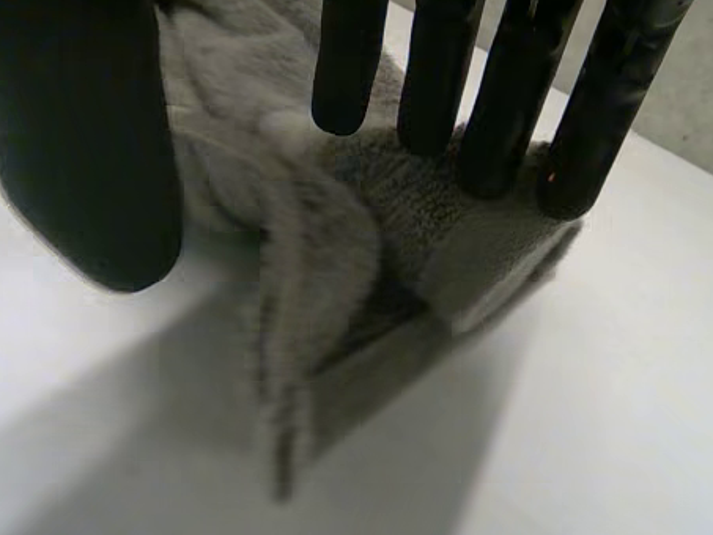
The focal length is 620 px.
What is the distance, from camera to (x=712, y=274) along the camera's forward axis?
46.9 centimetres

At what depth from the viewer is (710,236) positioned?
50.8 centimetres

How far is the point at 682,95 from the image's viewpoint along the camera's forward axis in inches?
23.16

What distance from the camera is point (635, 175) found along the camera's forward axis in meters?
0.54

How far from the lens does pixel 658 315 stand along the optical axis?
41.2 centimetres

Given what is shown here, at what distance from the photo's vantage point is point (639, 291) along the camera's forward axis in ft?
1.39
